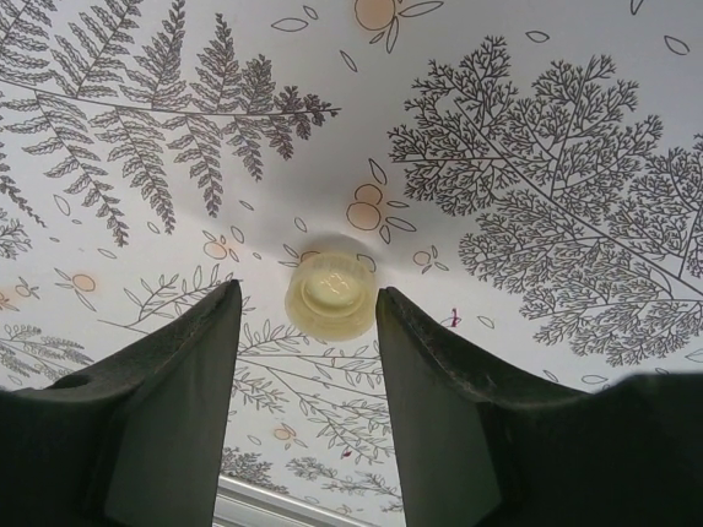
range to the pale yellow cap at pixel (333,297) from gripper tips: 0.014m
